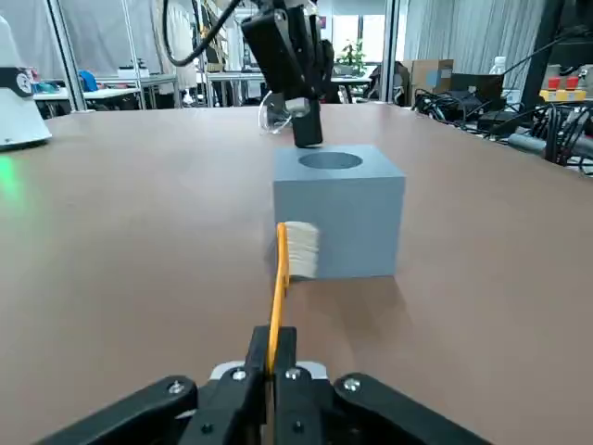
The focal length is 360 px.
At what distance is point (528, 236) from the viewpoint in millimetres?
327

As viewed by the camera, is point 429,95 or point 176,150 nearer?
point 176,150

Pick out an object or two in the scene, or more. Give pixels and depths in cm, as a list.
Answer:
- brush [278,288]: 16.1 cm

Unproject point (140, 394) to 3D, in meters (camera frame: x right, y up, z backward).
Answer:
(-0.045, -0.049, -0.101)

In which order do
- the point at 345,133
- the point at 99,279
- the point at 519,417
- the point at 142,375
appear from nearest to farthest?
the point at 519,417 < the point at 142,375 < the point at 99,279 < the point at 345,133

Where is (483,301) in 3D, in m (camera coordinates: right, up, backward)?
(0.125, -0.053, -0.241)

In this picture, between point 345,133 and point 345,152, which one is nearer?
point 345,152

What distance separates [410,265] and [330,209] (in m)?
0.09

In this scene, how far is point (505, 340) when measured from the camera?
207mm

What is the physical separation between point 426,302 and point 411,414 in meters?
0.16

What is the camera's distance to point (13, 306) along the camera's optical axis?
0.24 meters

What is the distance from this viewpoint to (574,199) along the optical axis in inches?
16.13

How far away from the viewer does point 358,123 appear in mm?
916

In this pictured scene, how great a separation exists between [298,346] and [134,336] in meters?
0.10

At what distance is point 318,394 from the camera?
0.331ft

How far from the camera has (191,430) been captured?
8.0 cm

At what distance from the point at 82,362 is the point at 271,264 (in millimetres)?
142

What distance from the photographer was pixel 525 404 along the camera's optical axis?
0.17 meters
